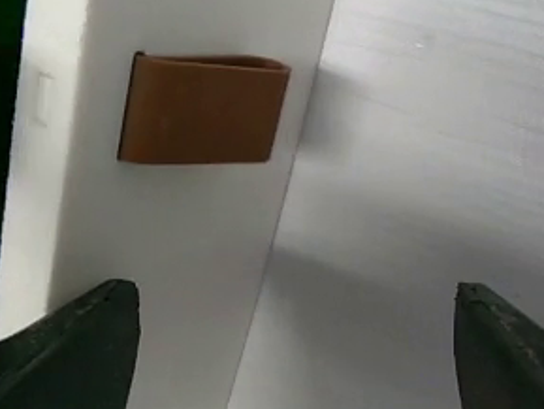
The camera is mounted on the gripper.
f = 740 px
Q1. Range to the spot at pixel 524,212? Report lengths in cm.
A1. ~15.8 cm

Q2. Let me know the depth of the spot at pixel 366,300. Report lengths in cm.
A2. ~18.4 cm

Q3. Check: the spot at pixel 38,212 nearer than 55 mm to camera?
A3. no

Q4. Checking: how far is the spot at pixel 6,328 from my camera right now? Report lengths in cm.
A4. ~14.0 cm

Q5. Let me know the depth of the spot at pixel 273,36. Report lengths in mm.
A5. ~159 mm

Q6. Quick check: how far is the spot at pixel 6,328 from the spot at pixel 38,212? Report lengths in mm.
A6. ~26 mm

